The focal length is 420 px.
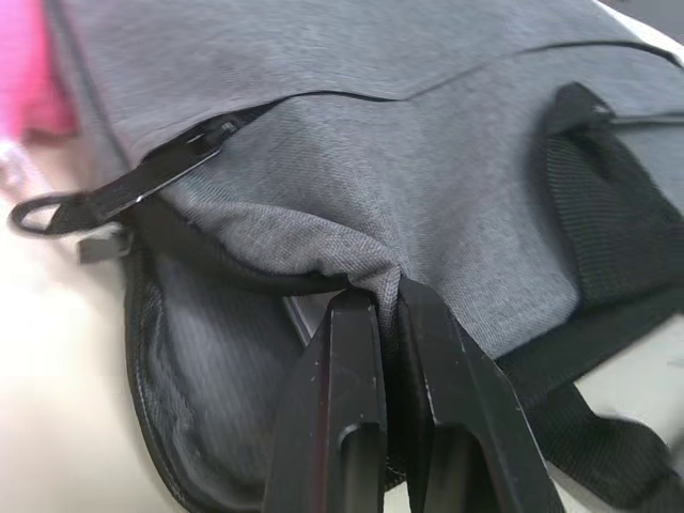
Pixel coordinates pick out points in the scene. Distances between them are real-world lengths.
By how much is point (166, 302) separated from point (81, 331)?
2.8cm

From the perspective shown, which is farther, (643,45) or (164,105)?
(643,45)

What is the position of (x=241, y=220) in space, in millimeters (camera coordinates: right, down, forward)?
(-24, -8, 99)

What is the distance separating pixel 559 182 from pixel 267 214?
0.089 m

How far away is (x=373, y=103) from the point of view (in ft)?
0.413

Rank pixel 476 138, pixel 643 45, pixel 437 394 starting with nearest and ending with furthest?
pixel 437 394
pixel 476 138
pixel 643 45

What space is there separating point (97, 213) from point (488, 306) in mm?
98

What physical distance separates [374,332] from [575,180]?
0.097m

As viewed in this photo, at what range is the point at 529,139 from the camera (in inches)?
5.36

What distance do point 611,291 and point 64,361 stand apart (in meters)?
0.149

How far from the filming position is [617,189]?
0.135 m

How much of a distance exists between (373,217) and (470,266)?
2.8 cm

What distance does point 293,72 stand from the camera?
0.121 m

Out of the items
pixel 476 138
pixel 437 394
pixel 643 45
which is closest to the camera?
pixel 437 394

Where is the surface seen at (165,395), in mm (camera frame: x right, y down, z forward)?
(-45, 36, 105)

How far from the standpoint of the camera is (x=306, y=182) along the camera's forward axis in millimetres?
104

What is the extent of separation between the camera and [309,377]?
2.52 inches

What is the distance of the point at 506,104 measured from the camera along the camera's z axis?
14.1 centimetres

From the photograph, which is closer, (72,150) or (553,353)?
(553,353)

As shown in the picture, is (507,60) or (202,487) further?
(507,60)

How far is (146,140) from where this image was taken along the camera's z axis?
114 mm

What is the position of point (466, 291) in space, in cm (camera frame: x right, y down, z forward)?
(2.9, 0.9, 10.1)

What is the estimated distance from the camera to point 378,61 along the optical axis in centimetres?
13.6
